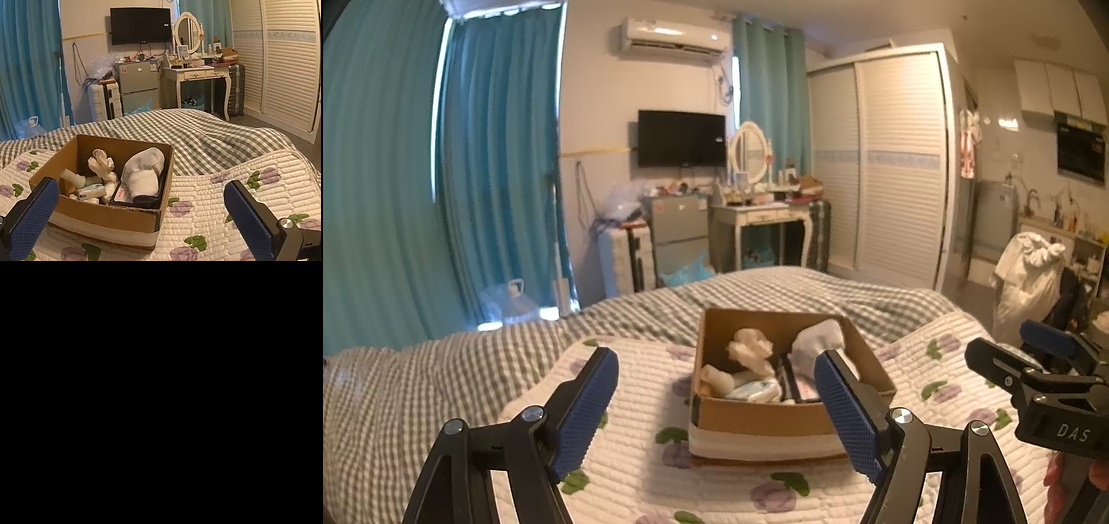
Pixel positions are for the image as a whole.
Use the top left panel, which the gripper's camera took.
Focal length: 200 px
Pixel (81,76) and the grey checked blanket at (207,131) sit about 183.4 centimetres from each other.
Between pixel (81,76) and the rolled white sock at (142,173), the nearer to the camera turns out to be the rolled white sock at (142,173).
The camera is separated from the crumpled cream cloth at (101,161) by 38.8 centimetres.
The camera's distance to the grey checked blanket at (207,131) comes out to 60.9 centimetres.
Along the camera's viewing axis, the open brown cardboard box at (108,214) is 24.9 centimetres out.
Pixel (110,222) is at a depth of 25.5 centimetres.
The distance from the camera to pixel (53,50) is 184.9 centimetres.
